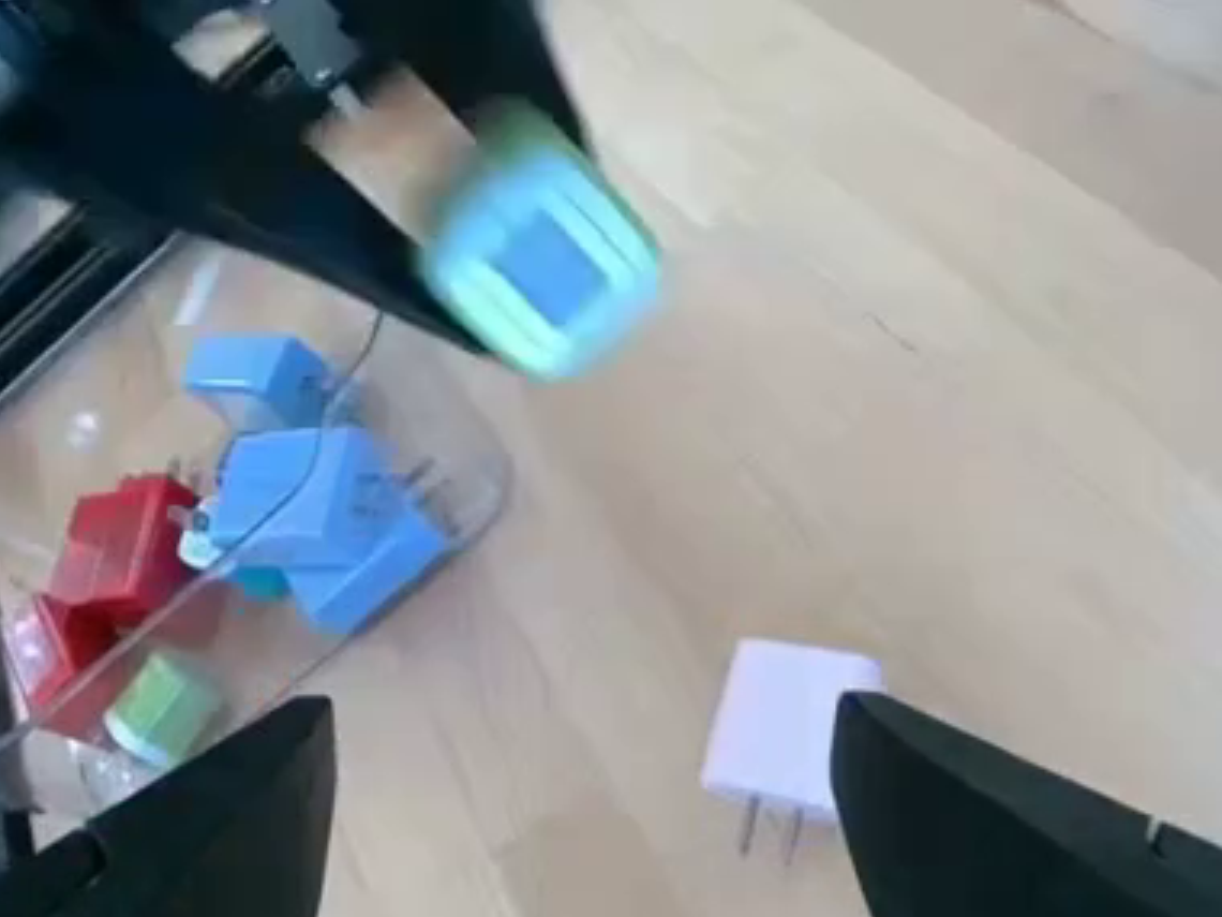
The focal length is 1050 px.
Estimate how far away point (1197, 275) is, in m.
0.309
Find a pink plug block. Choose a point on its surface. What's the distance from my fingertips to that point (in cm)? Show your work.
Where the fingertips would meet: pixel (599, 742), depth ≈ 10.9 cm
Pink plug block: pixel (792, 680), depth ≈ 29.2 cm
Forward = object depth - fingertip depth = 29.2 - 10.9 = 18.3 cm
Right of the fingertips ≈ 7.2 cm
Down from the fingertips ≈ 1.4 cm
Total distance = sqrt(forward^2 + right^2 + down^2) = sqrt(18.3^2 + 7.2^2 + 1.4^2) = 19.7 cm
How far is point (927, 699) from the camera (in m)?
0.297
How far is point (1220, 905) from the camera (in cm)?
6.3
